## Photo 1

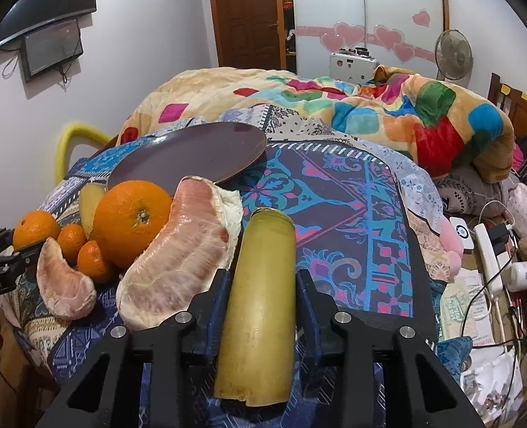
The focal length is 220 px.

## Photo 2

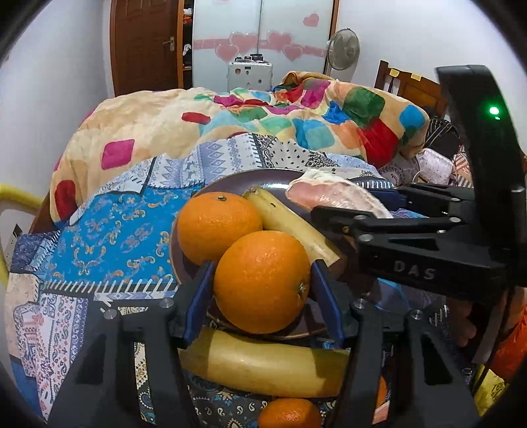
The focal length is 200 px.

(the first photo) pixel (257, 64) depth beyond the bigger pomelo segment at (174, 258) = 206.0 cm
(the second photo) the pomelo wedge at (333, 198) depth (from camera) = 16.2 cm
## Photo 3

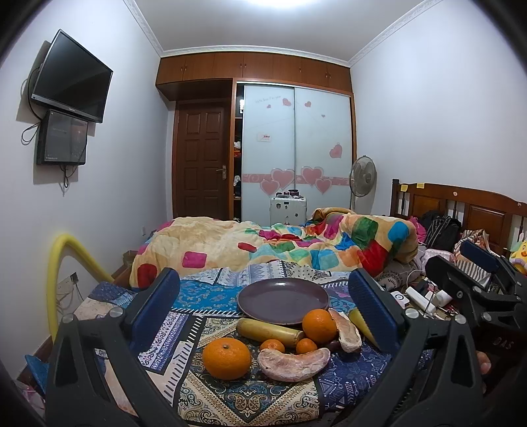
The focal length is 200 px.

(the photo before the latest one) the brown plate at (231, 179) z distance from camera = 23.8 cm
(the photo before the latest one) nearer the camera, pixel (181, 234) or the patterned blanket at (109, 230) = pixel (181, 234)
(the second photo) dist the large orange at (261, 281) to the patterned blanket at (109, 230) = 20.0 cm
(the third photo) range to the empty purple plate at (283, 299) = 42.1 cm
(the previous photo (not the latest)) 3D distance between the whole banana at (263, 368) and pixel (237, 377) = 1.6 cm
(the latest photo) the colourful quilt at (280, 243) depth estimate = 97.0 cm
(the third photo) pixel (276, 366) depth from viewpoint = 21.1 cm
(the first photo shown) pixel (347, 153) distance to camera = 23.8 cm
